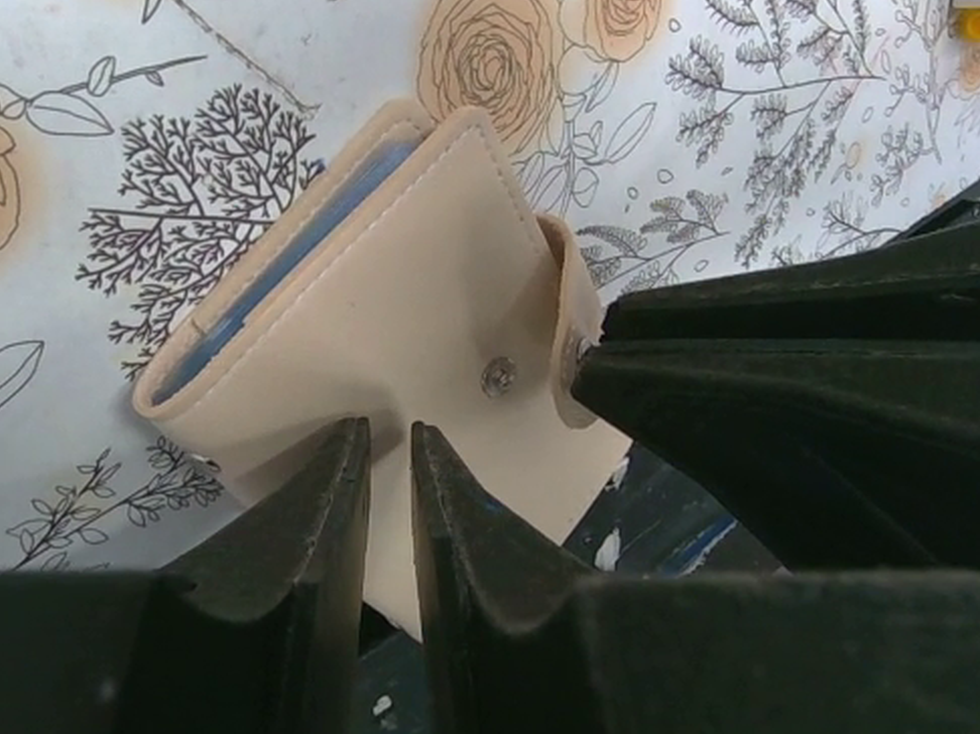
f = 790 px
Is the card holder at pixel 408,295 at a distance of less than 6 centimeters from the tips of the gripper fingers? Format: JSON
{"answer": true}
